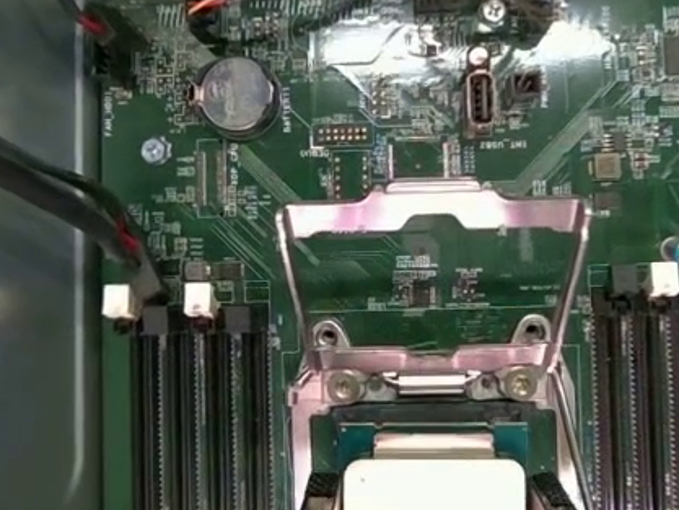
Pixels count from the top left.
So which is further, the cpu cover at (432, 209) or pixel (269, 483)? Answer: pixel (269, 483)
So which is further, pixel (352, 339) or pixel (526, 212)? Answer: pixel (352, 339)
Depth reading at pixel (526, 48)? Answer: 6.7 inches
